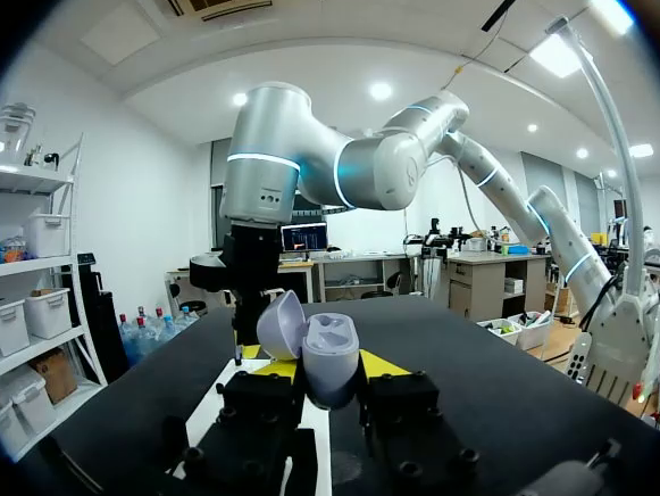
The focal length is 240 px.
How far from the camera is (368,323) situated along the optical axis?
51.4 cm

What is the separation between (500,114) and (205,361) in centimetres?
346.5

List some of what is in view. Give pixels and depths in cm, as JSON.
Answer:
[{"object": "open case", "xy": [328, 353], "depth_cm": 9.4}]

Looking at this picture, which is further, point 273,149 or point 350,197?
point 350,197

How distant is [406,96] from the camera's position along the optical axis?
2.167 meters

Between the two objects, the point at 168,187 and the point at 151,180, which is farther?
the point at 168,187

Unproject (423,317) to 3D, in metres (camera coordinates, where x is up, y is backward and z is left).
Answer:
(-0.161, -0.513, -0.219)

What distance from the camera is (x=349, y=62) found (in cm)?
163.4

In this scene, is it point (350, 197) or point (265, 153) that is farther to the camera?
point (350, 197)

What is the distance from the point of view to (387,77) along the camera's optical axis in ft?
6.099

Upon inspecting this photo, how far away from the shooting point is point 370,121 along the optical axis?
109.99 inches

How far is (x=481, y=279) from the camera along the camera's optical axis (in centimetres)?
158.9

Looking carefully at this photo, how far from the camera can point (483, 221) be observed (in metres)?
2.940

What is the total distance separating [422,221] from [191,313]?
9.239 ft

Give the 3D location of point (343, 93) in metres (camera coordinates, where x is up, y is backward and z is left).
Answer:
(1.648, -2.174, -0.145)

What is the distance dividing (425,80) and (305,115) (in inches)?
93.96

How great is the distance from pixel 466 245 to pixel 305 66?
8.056 ft

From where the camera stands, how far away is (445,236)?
77.03 inches
